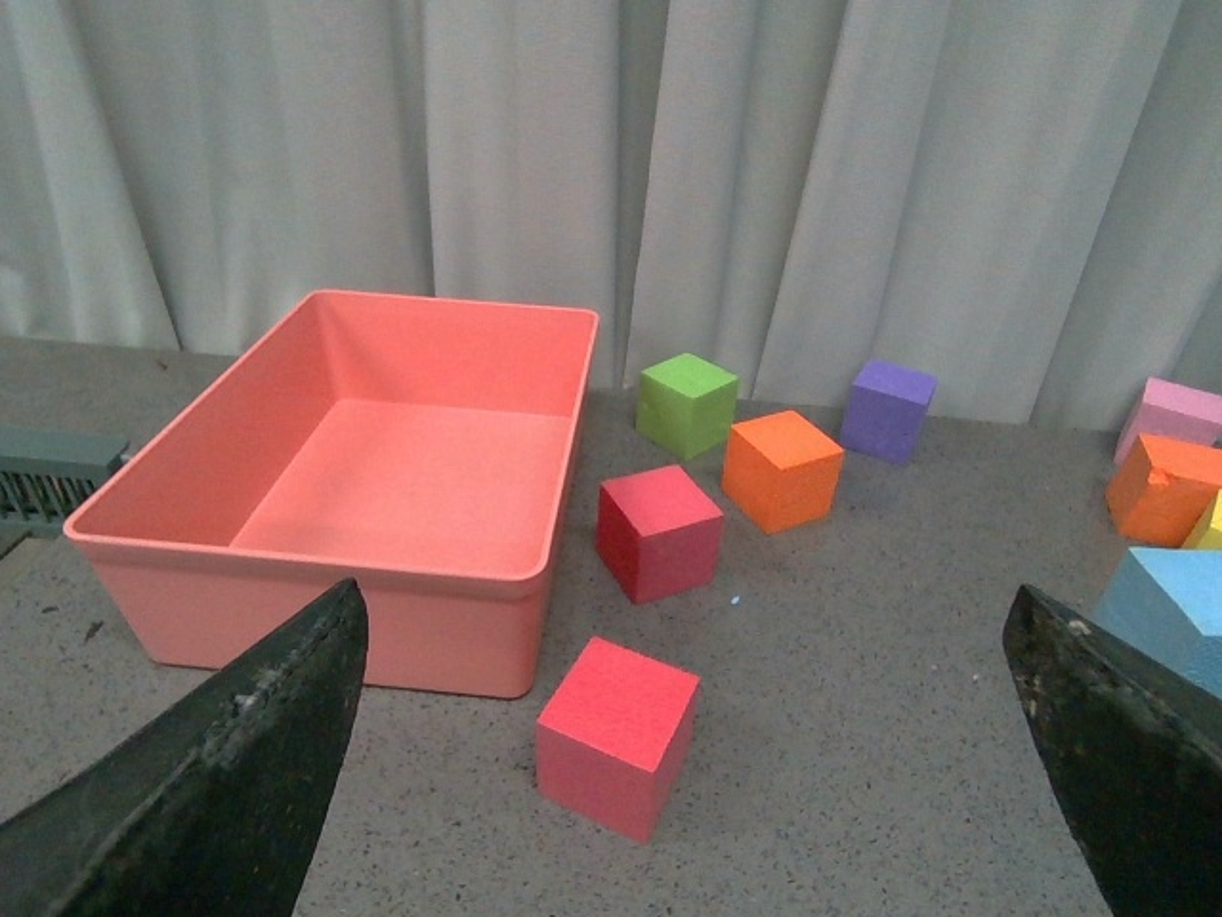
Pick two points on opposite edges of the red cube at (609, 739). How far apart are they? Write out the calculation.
Actual size ≈ 8.0 cm
Edge pixels: (580, 812), (645, 655)
Size in pixels = √((645 - 580)² + (812 - 655)²) = 170 px
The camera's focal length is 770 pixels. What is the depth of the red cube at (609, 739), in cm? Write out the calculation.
Distance = focal length · actual size / size in pixels = 770 · 8.0 / 170 = 36.2 cm
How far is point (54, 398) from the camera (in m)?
0.671
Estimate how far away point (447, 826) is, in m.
0.360
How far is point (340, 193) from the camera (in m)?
0.655
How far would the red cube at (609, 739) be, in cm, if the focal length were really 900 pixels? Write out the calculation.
Distance = focal length · actual size / size in pixels = 900 · 8.0 / 170 = 42.4 cm
